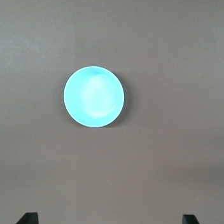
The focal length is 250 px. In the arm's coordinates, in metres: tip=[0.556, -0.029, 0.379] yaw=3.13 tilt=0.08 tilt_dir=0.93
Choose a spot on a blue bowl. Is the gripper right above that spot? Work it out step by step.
Blue bowl: at (94, 96)
Going straight down, the gripper lands at: (130, 126)
Offset right in the image ≈ -0.075 m
Offset up in the image ≈ 0.067 m
Image right, in the arm's axes = (cos(yaw), sin(yaw)) = (cos(3.13), sin(3.13)) = (-1.000, 0.012)
Image up, in the arm's axes = (-sin(yaw), cos(yaw)) = (-0.012, -1.000)
Move = offset right × image right + offset up × image up = -0.075 × (-1.000, 0.012) + 0.067 × (-0.012, -1.000) = (0.074, -0.068) m
Goal = tip + move = (0.556, -0.029) + (0.074, -0.068) = (0.630, -0.097) m
Distance to move = √(0.074² + (-0.068)²) = 0.100 m
Lined up (within 0.02 m)? 0.100 ≥ 0.02, so no
